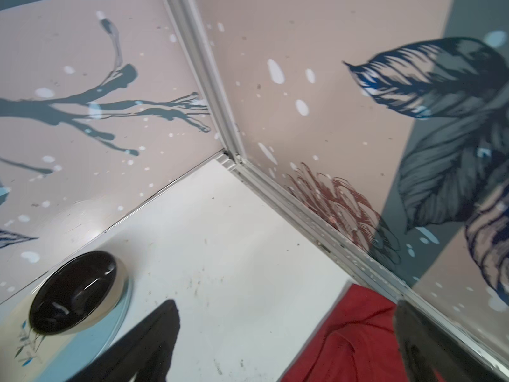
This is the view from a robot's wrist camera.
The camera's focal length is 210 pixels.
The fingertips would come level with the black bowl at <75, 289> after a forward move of 7.0 in.
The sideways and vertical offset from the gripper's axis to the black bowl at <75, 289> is 13.6 in left and 8.1 in down.
